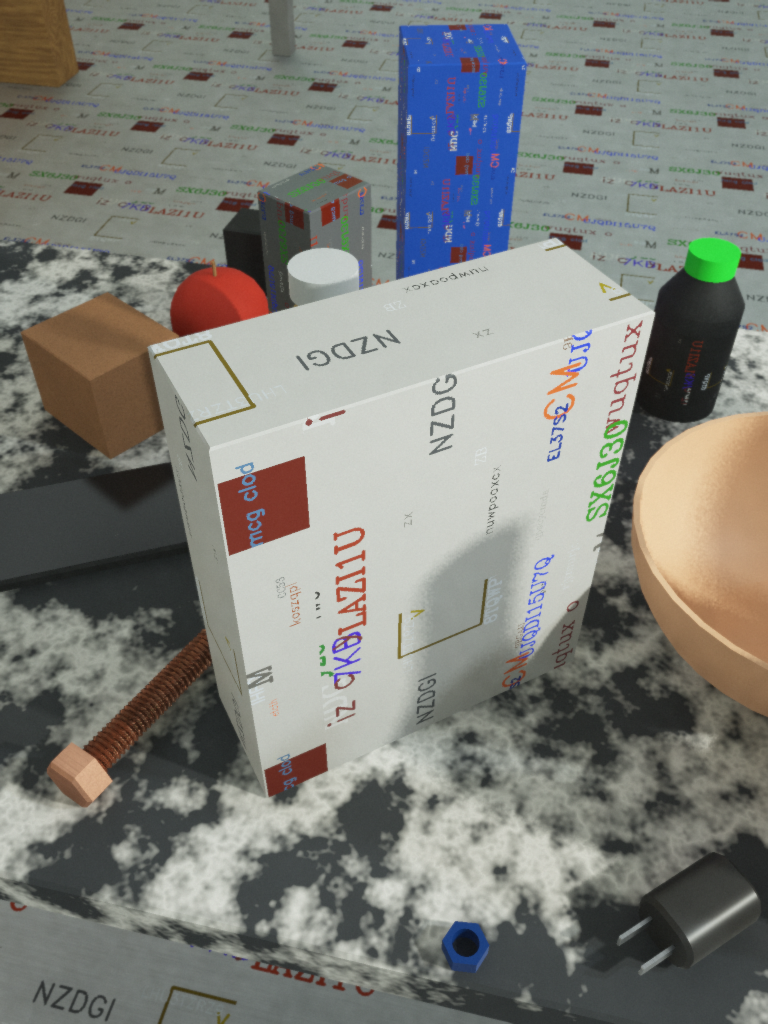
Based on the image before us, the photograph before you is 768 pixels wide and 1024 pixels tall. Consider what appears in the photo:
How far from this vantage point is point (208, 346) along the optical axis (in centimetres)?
31.6

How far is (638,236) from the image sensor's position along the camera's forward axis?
2.047 metres

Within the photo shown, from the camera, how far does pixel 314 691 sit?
0.384m

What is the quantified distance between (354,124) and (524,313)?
7.750ft

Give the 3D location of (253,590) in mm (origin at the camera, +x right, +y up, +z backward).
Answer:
(-46, -27, -327)

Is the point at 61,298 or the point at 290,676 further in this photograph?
the point at 61,298

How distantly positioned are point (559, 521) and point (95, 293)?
48.4 centimetres

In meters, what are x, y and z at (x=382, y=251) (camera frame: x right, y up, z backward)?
(-0.003, 0.556, -1.997)

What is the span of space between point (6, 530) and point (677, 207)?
197.6 centimetres

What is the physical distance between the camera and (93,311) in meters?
0.596

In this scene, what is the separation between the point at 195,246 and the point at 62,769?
1766 millimetres

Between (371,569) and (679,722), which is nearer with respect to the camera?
(371,569)

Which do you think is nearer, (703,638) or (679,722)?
(703,638)

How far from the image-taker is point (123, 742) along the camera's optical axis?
0.425 m

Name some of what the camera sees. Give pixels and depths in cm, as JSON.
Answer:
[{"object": "box", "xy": [399, 494], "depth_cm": 33.1}]

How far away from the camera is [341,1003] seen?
0.922m

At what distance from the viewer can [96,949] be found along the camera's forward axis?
95.8 cm

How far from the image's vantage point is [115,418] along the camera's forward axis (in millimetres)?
573
